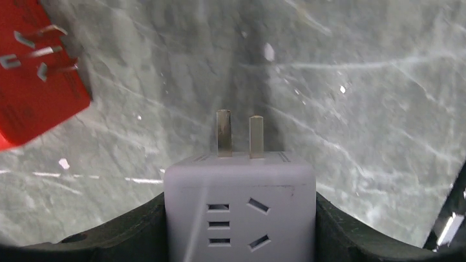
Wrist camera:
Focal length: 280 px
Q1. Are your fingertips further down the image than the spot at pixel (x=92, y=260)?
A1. No.

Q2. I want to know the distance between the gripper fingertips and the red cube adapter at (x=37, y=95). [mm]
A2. It measures 104 mm.

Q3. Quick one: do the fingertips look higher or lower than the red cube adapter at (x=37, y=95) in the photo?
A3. In the photo, the fingertips appear lower than the red cube adapter at (x=37, y=95).

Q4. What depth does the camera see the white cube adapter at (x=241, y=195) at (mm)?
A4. About 97 mm.

